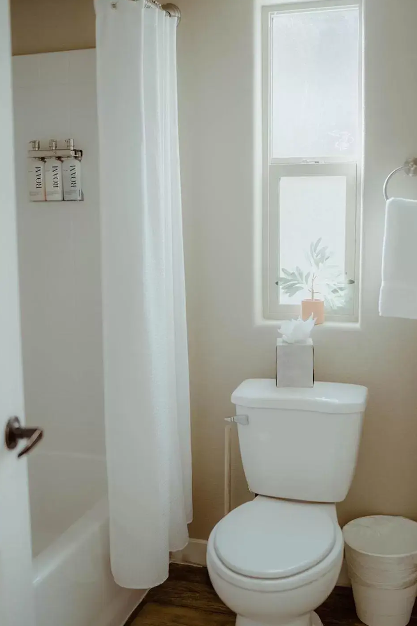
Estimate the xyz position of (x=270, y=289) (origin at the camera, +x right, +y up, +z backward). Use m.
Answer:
(0.25, 0.09, -2.40)

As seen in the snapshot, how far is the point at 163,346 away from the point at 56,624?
0.85 metres

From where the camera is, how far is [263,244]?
2342 millimetres

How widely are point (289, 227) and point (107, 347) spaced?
906mm

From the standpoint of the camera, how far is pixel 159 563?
1950 mm

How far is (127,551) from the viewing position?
192cm

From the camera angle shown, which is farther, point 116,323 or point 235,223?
point 235,223

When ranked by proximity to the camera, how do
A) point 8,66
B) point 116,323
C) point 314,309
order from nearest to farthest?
point 8,66
point 116,323
point 314,309

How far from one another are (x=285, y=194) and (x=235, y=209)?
0.71 ft

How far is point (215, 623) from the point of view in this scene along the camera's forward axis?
82.5 inches

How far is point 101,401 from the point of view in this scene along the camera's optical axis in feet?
8.24

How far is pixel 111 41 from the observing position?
5.89ft

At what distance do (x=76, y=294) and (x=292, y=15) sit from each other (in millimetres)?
1362

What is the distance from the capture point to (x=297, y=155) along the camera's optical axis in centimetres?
233

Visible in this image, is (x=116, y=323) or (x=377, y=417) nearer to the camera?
(x=116, y=323)

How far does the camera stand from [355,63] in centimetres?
223

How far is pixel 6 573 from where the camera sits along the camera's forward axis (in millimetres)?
1267

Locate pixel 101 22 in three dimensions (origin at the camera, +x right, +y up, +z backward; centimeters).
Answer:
(-32, 86, -179)

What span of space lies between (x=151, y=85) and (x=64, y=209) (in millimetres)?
750

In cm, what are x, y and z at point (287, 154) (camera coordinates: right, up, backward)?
(31, 61, -234)

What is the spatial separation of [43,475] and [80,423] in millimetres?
263

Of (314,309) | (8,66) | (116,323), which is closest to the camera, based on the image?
(8,66)
